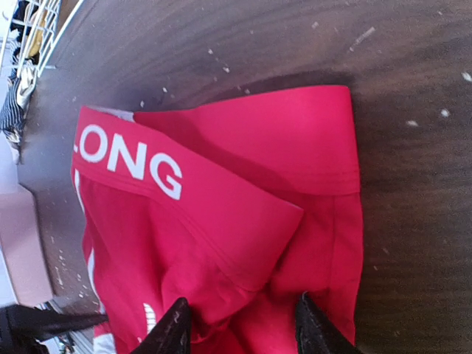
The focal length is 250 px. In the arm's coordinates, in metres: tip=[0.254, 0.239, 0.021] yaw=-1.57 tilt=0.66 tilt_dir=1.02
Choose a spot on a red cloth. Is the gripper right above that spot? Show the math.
Red cloth: pixel (246, 221)
Where the gripper would land: (243, 310)
Error right in the picture ~ 0.001 m
Error up in the picture ~ 0.038 m
Picture right, in the arm's axes = (cos(yaw), sin(yaw)) = (cos(-1.57), sin(-1.57)) = (0.001, -1.000)
Picture up, in the arm's axes = (-sin(yaw), cos(yaw)) = (1.000, 0.001)
Move = error right * picture right + error up * picture up = 0.001 * (0.001, -1.000) + 0.038 * (1.000, 0.001) = (0.038, -0.001) m
Target = tip + move = (0.254, 0.239) + (0.038, -0.001) = (0.292, 0.238) m
Length of the move = sqrt(0.038**2 + (-0.001)**2) = 0.038 m
Lined up (within 0.02 m)? 0.038 >= 0.02, so no
